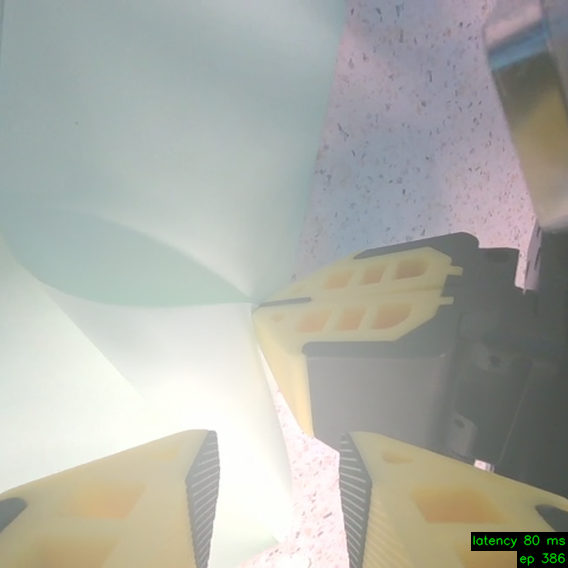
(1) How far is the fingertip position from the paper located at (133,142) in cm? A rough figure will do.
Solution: 9
